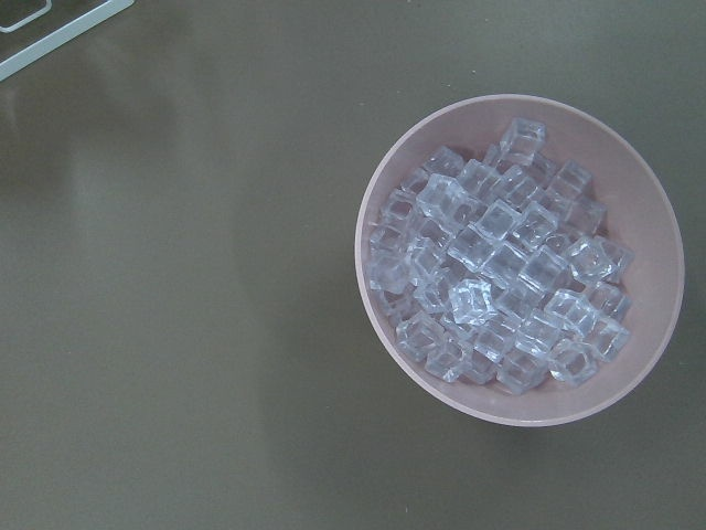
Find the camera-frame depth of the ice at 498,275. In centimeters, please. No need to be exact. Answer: approximately 34 centimeters
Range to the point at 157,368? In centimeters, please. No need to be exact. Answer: approximately 37 centimeters
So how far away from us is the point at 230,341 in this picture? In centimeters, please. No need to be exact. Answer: approximately 37 centimeters
